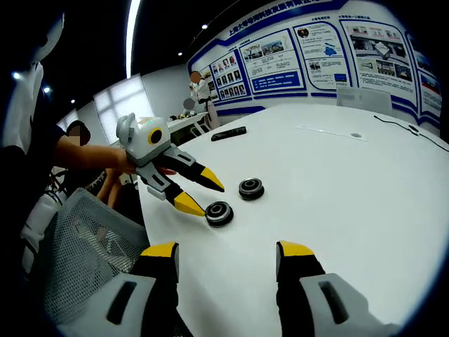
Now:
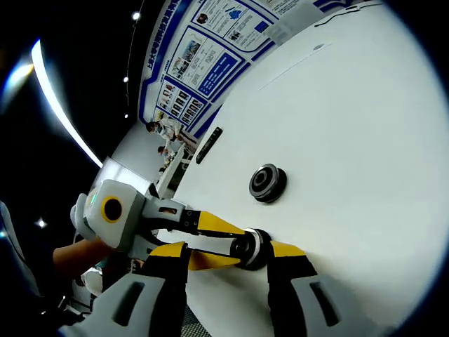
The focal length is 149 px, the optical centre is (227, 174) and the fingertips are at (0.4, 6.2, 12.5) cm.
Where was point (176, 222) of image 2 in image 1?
[187, 166]
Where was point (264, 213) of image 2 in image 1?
[238, 202]
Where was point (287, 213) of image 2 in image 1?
[250, 210]
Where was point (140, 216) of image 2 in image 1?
[161, 153]
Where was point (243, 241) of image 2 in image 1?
[219, 206]
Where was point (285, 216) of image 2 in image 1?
[248, 211]
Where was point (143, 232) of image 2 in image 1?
[156, 163]
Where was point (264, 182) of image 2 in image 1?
[250, 186]
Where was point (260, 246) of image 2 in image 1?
[224, 216]
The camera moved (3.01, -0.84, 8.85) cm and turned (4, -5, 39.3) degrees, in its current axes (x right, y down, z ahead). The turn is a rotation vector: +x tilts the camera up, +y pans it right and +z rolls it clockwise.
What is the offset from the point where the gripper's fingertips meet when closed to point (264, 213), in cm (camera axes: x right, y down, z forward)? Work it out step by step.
Same point in image 1: (238, 202)
Lens distortion: small
With the camera's turn undone = (238, 202) rotated by (-4, 5, -39.3) degrees = (270, 194)
Disparity in y = 194 − 213 = -19 px
Pixels from centre = 194 − 174 = 20 px
Depth = (focal length × move down − pixels from centre × move ahead) / disparity = (149 × (-0.84) − 20 × 8.85) / (-19) = (-125.16 − 177) / (-19) = -302.16 / (-19) = 15.9 cm
Right of the camera ≈ 4.2 cm
Down from the camera ≈ 4.3 cm
Offset = (right, down, depth) − fingertips = (4.2, 4.3, 15.9) − (0.4, 6.2, 12.5) = (3.8, -1.9, 3.4) cm
Between the fingers? no
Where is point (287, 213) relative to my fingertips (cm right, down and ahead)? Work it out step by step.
Same point in image 1: (250, 210)
Lens distortion: too large to triangulate
Estimated depth ≈ 13.2 cm
Right of the camera ≈ 5.8 cm
Down from the camera ≈ 3.7 cm
Offset = (right, down, depth) − fingertips = (5.8, 3.7, 13.2) − (0.4, 6.2, 12.5) = (5.4, -2.5, 0.7) cm
Between the fingers? no
